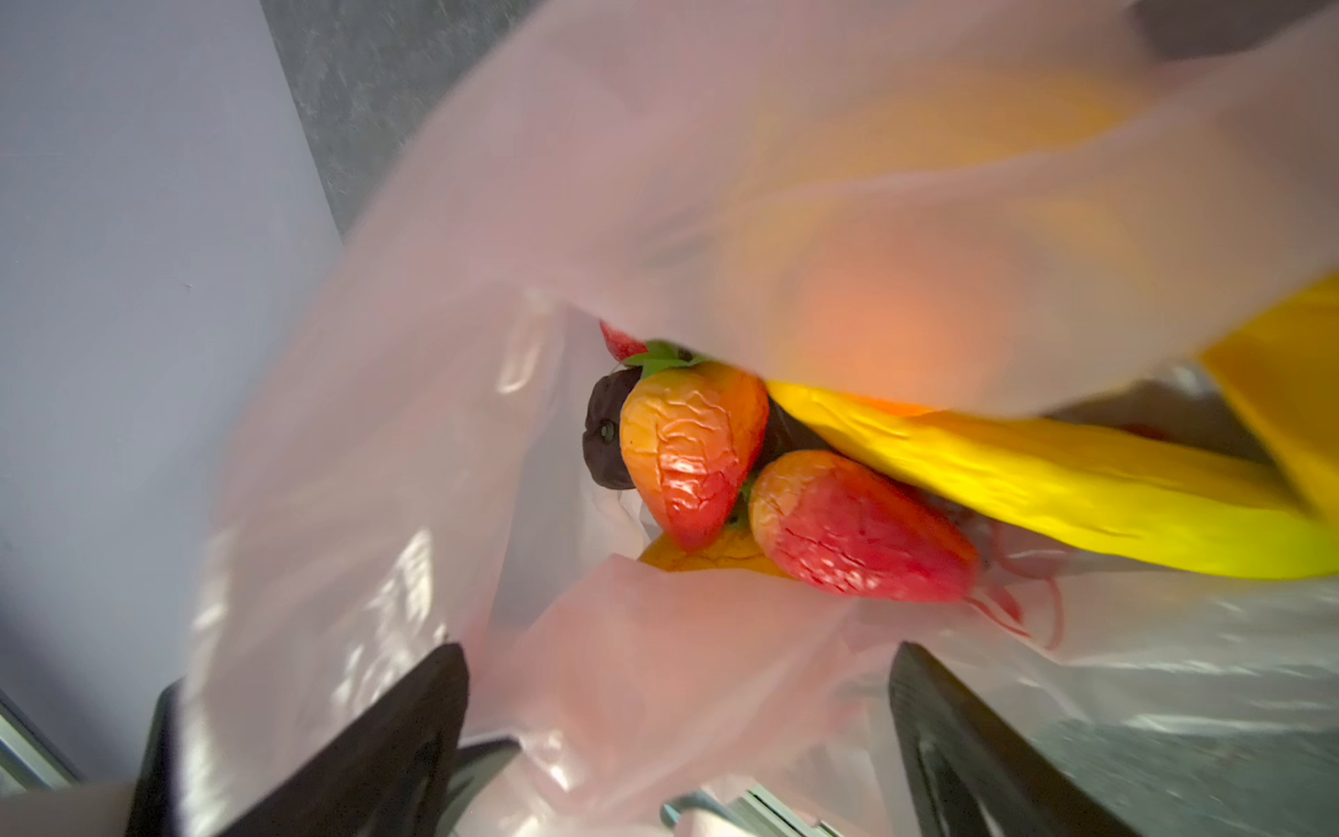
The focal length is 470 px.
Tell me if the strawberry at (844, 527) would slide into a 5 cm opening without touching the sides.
Yes
